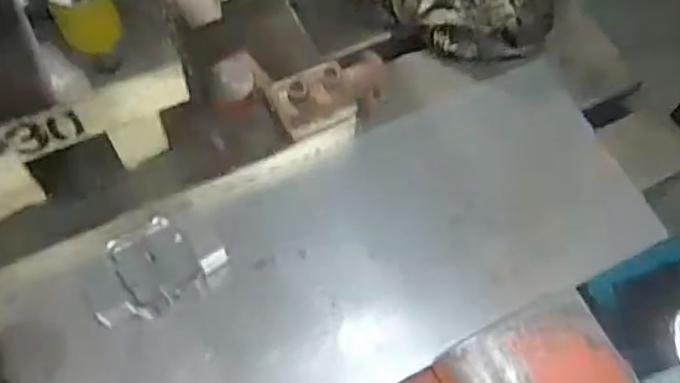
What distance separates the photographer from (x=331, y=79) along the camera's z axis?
0.55 metres

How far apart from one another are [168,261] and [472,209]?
0.25 m

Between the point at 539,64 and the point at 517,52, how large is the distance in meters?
0.02

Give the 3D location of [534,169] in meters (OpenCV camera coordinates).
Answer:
(0.168, -0.019, 0.596)

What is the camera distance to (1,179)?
50.6cm

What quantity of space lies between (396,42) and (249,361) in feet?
1.04

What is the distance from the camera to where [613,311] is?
2.838 feet

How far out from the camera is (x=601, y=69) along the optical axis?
64.7cm

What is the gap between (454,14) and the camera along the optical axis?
62.1cm

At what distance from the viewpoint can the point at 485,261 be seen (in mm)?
572

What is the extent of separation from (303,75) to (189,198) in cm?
13.5

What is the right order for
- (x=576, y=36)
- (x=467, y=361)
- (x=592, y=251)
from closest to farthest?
1. (x=467, y=361)
2. (x=592, y=251)
3. (x=576, y=36)

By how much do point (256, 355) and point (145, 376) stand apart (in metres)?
0.08

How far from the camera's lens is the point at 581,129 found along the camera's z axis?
2.011 feet

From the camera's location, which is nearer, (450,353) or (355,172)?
(450,353)

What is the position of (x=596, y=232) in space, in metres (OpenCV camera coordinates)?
(0.214, 0.035, 0.579)

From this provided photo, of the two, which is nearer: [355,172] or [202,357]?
[202,357]

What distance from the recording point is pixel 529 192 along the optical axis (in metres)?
0.59

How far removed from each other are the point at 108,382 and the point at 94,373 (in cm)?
1.2

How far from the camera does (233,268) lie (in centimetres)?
55.2

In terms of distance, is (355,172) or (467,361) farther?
(355,172)

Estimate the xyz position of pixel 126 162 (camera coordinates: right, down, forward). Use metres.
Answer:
(-0.168, -0.023, 0.546)

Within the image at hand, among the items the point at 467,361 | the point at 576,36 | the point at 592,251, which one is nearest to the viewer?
the point at 467,361
